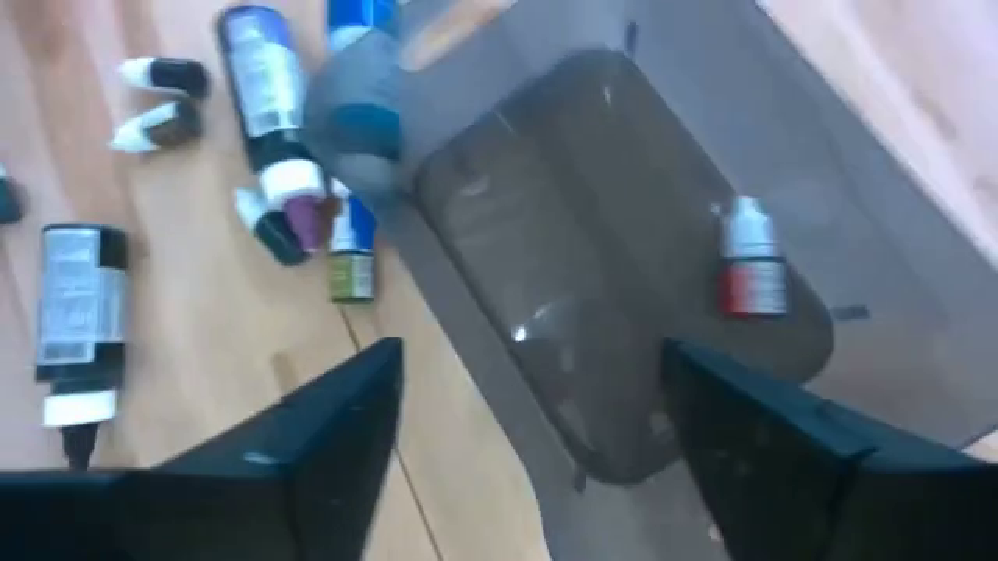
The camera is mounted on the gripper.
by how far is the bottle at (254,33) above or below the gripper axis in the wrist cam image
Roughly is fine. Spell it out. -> Up eighty-one millimetres.
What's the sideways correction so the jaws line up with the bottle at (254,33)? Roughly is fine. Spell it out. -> Left one hundred twenty-four millimetres.
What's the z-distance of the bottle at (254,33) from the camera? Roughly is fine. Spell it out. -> Two hundred thirty-five millimetres.
